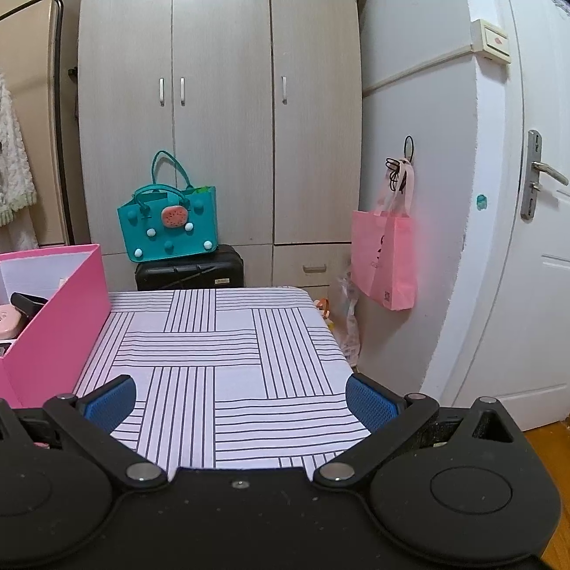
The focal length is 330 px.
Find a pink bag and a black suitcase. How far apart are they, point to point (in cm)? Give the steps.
Pink bag: pixel (386, 255), depth: about 88.0 cm
Black suitcase: pixel (190, 272), depth: about 103.6 cm
Gap across the image: about 58.4 cm
Depth gap = 103.6 - 88.0 = 15.6 cm
Total distance = sqrt(gap across the image^2 + depth gap^2) = sqrt(58.4^2 + 15.6^2) = 60.4 cm
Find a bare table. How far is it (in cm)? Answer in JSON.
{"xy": [225, 350], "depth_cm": 41.3}
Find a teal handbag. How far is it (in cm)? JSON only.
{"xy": [169, 226], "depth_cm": 98.4}
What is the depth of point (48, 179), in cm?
113.1
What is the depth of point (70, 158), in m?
1.130
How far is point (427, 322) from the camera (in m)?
0.787
